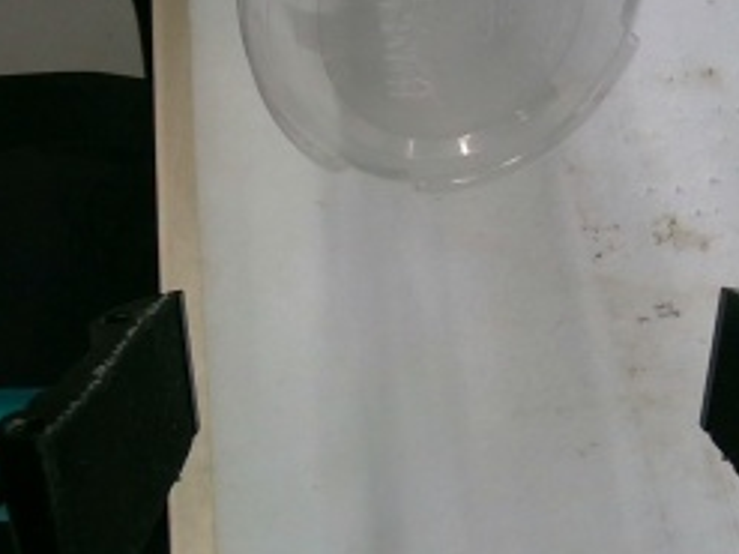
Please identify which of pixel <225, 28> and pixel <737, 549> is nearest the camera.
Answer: pixel <737, 549>
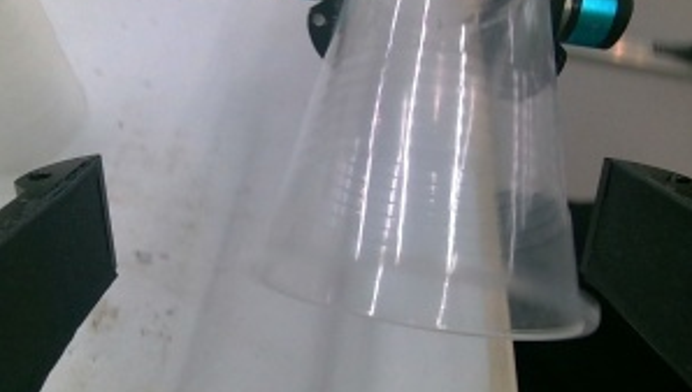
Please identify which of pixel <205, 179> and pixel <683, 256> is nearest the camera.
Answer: pixel <683, 256>
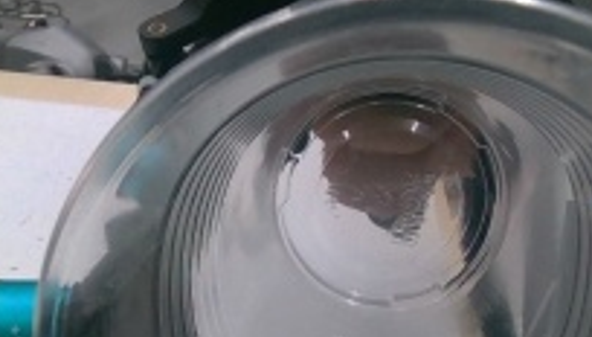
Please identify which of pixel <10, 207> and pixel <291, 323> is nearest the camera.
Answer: pixel <291, 323>
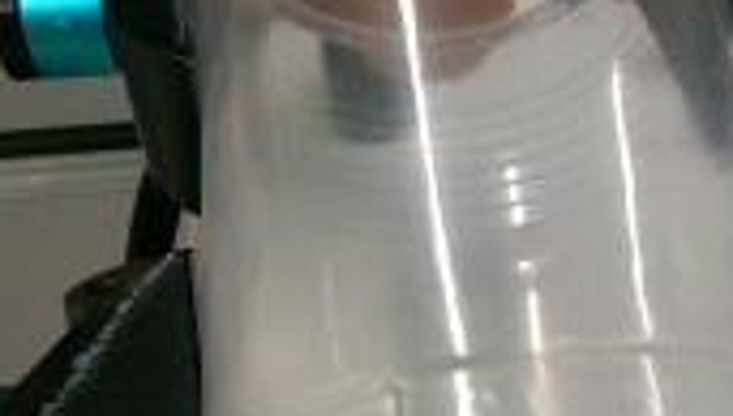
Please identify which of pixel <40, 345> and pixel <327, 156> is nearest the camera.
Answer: pixel <327, 156>
